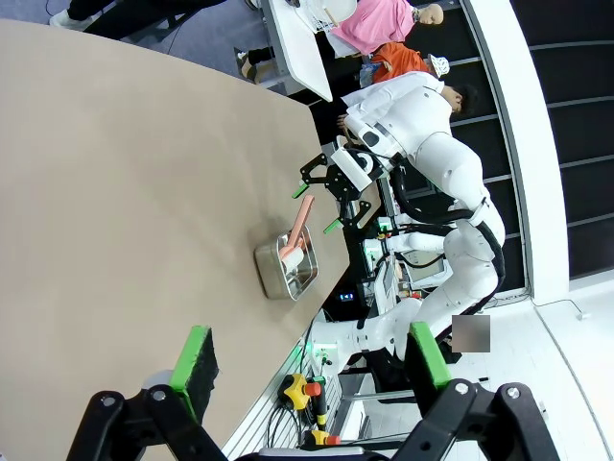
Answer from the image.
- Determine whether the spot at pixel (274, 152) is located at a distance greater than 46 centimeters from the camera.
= Yes.
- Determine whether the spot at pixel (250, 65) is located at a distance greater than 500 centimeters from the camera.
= No.
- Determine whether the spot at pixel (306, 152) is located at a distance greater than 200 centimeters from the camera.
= No.
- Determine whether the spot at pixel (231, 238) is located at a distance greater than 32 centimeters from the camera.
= Yes.
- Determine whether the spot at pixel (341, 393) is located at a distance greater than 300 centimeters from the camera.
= No.
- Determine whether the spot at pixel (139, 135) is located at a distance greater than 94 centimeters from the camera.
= No.
